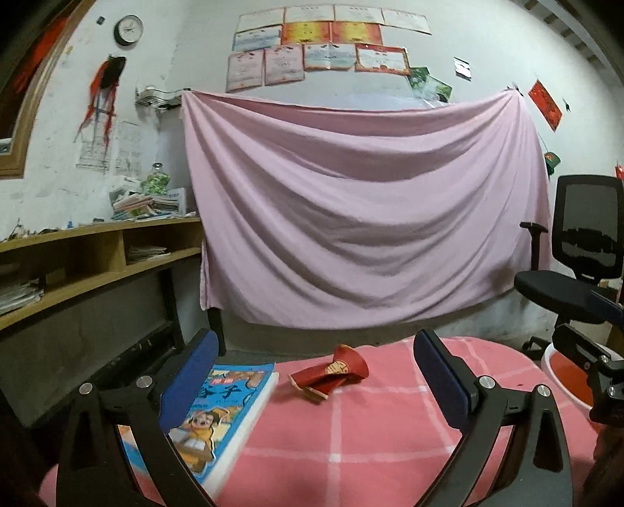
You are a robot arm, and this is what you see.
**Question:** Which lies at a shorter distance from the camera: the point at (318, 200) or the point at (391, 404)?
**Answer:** The point at (391, 404), by the look of it.

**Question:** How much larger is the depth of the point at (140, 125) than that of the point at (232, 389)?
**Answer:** It's 57.3 cm deeper.

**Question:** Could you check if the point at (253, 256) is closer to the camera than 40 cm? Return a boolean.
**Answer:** False

